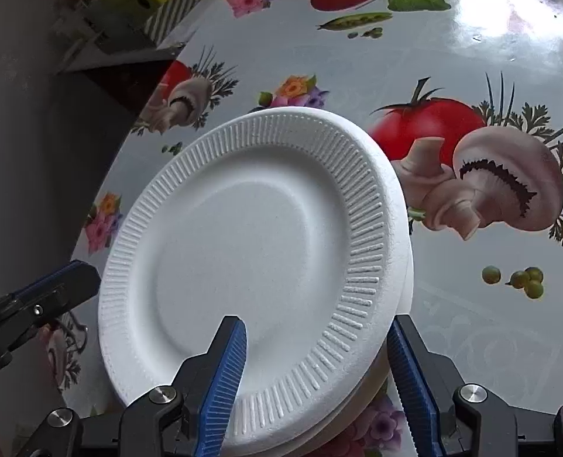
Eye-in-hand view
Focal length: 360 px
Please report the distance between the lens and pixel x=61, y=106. 873 mm
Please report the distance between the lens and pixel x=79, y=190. 1005 mm
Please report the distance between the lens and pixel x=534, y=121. 133 mm
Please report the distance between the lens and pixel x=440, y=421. 66 mm
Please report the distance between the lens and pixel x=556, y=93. 130 mm
